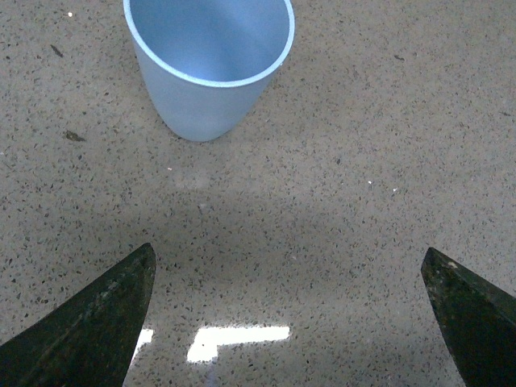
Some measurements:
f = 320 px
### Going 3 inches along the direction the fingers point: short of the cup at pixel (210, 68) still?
Yes.

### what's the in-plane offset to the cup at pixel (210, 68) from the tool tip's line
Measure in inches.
Left: 1.7 inches, then up: 1.3 inches.

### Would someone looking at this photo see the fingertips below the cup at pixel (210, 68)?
Yes.

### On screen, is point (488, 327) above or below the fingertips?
Below.

